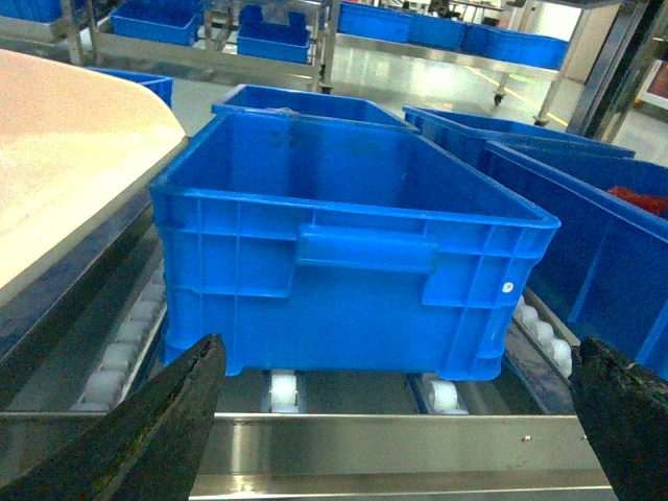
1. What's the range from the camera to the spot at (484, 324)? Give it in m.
0.376 m
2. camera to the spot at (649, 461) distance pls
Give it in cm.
7.4 cm
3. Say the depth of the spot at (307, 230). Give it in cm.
30.4 cm
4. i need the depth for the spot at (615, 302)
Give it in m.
0.470 m
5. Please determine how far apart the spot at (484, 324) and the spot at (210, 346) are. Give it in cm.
32.3 cm
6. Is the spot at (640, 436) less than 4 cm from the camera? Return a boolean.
False
